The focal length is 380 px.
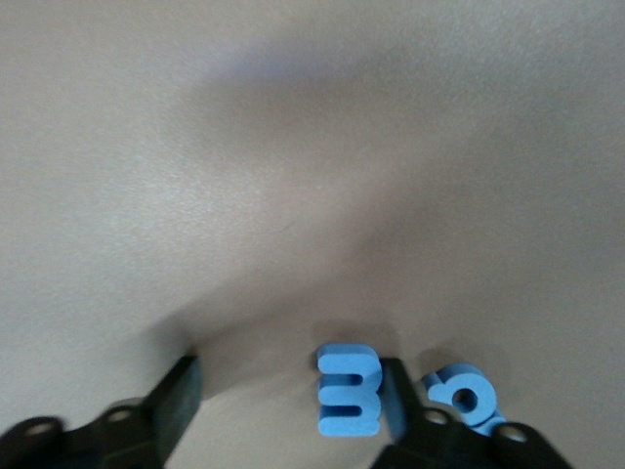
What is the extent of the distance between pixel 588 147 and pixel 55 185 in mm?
185

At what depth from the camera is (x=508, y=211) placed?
134 mm

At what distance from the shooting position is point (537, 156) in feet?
0.423

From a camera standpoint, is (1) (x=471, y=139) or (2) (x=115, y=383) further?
(2) (x=115, y=383)

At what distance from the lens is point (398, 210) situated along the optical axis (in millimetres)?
134

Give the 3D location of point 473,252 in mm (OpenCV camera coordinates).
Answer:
(57, 5, 137)

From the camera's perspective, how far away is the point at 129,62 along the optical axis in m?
0.122

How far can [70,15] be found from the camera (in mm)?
118

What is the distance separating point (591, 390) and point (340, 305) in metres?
0.109

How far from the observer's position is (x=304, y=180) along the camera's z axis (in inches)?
5.16

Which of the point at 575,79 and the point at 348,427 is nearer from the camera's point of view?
the point at 575,79

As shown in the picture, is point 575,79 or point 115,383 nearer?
point 575,79

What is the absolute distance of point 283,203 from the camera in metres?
0.133

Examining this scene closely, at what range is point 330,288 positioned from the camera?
141mm

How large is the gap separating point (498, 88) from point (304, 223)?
79 millimetres

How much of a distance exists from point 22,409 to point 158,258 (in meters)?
0.089

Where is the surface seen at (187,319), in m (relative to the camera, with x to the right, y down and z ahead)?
(-0.049, 0.031, 0.144)
